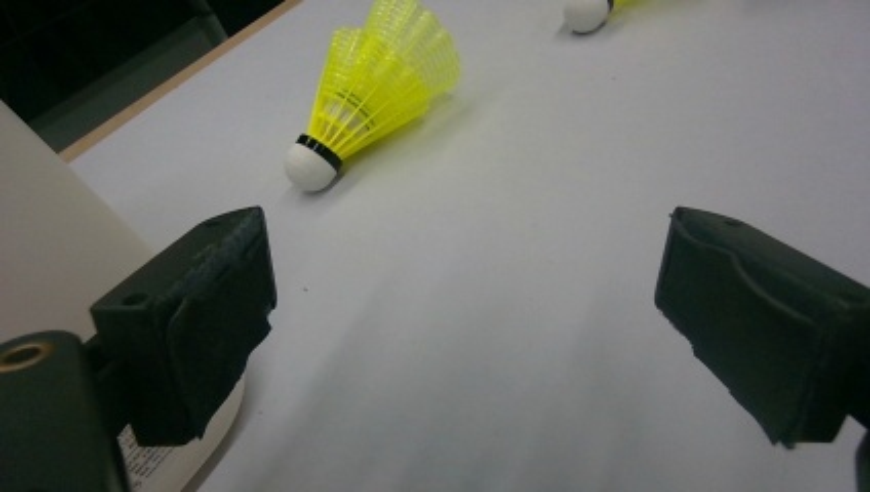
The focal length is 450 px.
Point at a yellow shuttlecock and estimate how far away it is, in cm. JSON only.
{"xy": [390, 66], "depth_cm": 23.4}
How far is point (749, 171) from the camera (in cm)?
18.2
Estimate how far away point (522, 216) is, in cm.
19.6
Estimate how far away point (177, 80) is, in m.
0.48
